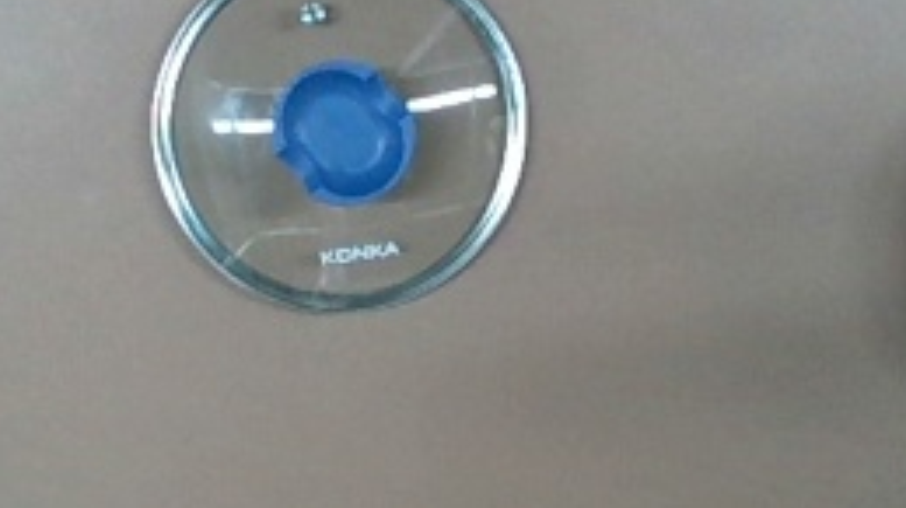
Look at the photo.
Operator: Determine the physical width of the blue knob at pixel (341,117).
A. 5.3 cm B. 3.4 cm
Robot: A. 5.3 cm
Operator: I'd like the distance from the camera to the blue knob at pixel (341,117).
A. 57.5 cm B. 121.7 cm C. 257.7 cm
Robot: A. 57.5 cm
